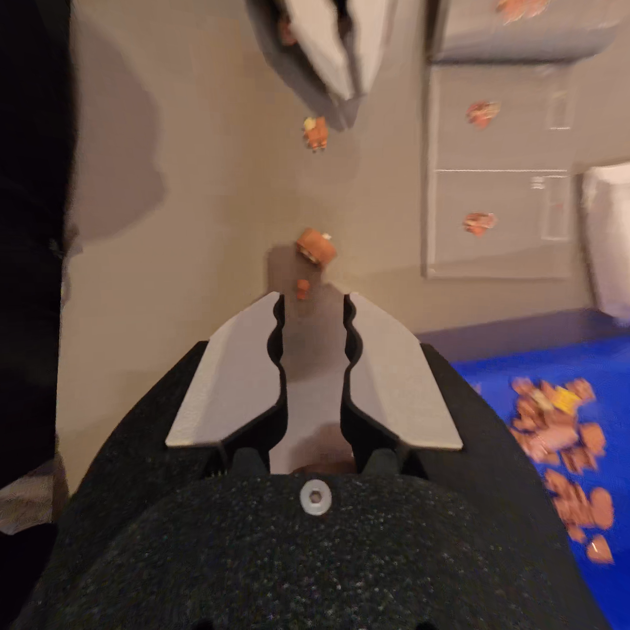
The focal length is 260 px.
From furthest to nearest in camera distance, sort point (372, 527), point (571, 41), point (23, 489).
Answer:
1. point (23, 489)
2. point (571, 41)
3. point (372, 527)

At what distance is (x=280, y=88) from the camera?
0.23 metres

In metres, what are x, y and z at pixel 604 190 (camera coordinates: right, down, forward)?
(0.232, -0.100, 0.212)

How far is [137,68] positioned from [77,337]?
0.24 meters

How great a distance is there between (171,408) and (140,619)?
0.04 metres

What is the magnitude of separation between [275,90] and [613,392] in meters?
0.40

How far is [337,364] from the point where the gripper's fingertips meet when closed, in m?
0.11

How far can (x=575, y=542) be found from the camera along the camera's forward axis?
22.9 centimetres

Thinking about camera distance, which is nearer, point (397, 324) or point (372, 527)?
point (372, 527)

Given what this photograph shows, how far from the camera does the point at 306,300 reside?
0.771 ft

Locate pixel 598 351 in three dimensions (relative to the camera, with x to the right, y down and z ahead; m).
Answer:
(0.240, 0.031, 0.223)

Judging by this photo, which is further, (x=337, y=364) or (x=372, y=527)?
(x=337, y=364)

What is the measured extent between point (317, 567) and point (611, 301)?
0.997 feet

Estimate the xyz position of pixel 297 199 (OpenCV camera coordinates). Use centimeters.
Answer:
(-1.5, -10.2, 23.5)

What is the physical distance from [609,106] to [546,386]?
0.25 metres

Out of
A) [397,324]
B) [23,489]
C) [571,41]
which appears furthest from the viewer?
[23,489]

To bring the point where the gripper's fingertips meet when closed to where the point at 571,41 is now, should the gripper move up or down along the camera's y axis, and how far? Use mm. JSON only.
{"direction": "up", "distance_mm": 201}

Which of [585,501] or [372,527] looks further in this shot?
[585,501]

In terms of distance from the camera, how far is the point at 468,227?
231mm

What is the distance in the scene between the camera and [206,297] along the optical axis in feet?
0.77

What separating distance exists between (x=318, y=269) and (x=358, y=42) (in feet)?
0.49

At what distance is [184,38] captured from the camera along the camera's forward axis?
23.4 cm

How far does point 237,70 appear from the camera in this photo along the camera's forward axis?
0.767ft

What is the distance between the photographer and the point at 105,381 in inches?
9.28

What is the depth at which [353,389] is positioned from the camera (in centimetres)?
7.6

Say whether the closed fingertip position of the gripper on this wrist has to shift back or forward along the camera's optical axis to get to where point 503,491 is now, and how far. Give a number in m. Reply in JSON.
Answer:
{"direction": "back", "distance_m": 0.089}

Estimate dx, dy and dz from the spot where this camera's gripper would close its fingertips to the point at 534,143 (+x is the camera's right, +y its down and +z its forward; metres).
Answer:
(0.190, -0.139, 0.084)
